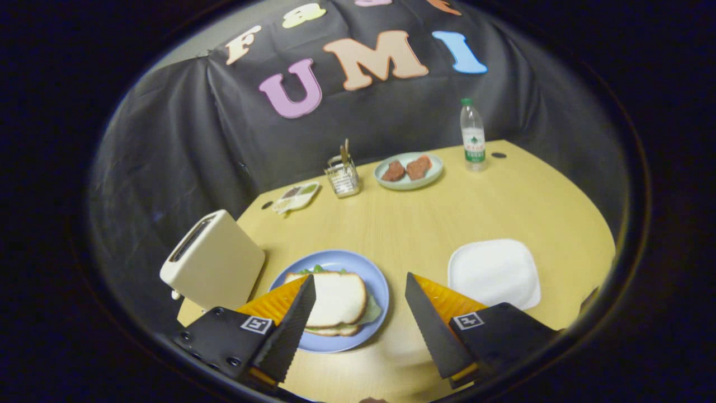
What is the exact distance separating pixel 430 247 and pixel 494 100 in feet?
2.478

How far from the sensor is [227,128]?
0.723 meters

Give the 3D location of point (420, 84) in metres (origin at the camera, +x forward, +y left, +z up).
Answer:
(0.526, -0.227, 0.556)

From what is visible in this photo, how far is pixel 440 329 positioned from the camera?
6.7 cm

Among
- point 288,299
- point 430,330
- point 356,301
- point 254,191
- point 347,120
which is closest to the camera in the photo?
point 430,330

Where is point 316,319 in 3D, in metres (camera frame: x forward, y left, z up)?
(0.197, 0.060, -0.170)

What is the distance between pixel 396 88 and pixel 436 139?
0.965 feet

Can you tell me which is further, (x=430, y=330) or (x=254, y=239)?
(x=254, y=239)

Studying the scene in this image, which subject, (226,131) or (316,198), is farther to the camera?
(226,131)

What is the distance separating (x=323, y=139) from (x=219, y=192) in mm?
678

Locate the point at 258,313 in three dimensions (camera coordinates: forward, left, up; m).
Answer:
(0.077, 0.060, -0.070)

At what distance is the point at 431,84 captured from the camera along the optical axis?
20.35 inches

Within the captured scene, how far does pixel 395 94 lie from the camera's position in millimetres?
581

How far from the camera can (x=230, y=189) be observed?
2.760 feet

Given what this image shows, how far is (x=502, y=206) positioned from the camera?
31.8 cm

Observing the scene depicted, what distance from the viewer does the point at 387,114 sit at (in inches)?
25.45

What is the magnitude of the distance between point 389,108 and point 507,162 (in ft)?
1.644

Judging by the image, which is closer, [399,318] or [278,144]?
[399,318]

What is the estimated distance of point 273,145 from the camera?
803 mm

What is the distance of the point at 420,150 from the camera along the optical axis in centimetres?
73.0

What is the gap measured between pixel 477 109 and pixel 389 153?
467 millimetres

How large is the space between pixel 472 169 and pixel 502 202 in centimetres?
16.1

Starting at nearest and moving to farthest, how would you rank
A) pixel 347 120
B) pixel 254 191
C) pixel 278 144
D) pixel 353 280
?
pixel 353 280 < pixel 347 120 < pixel 278 144 < pixel 254 191
